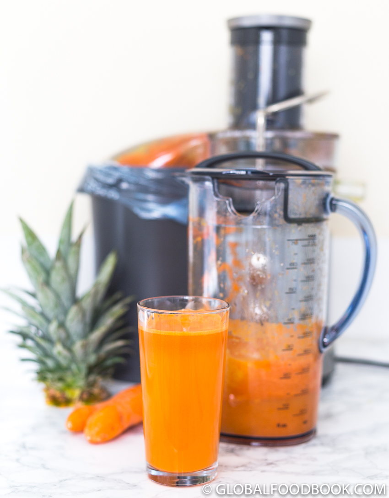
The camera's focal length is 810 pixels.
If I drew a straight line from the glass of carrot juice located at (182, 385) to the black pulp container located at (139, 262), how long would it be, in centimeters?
Around 23.8cm, point to point.
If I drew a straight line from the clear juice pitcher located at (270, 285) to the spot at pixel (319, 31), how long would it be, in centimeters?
Around 45.9cm, point to point.
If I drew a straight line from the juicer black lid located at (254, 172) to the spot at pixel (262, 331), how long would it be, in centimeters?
Around 13.4cm, point to point.
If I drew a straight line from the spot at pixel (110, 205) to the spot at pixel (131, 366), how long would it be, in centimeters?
Around 17.2cm, point to point.
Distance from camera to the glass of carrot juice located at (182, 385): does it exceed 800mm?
nope
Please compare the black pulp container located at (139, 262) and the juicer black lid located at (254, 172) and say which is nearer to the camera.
The juicer black lid, by the look of it.
